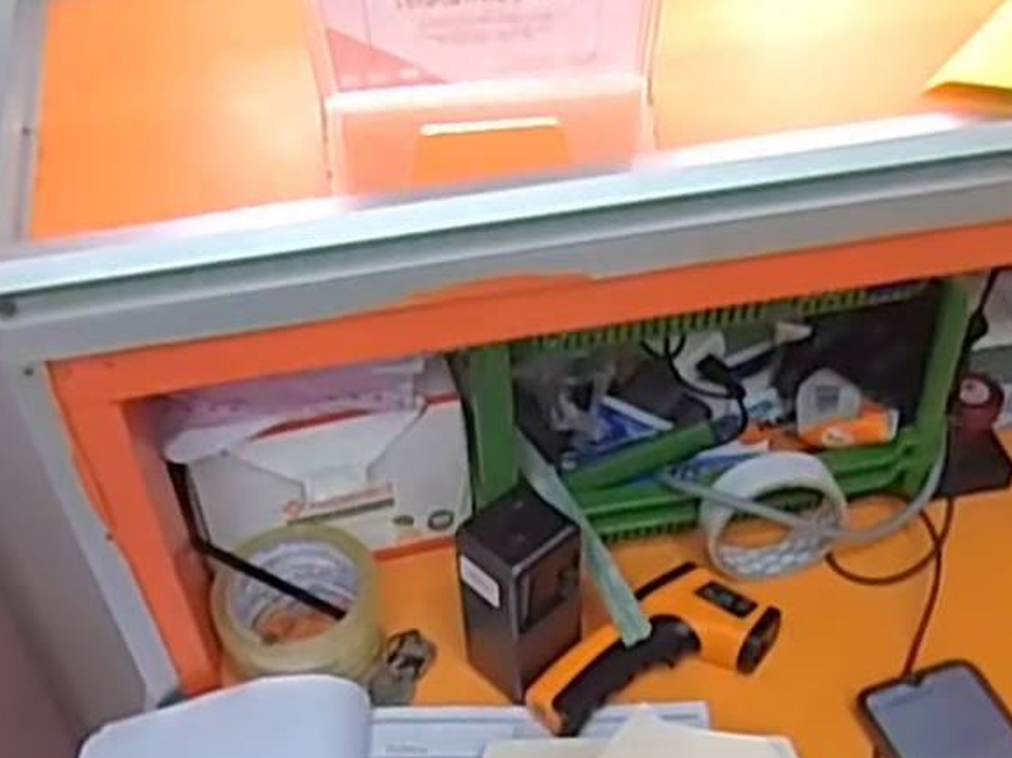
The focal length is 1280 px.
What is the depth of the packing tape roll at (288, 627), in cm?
76.5
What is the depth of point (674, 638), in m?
0.732
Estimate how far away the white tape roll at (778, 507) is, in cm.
79.3
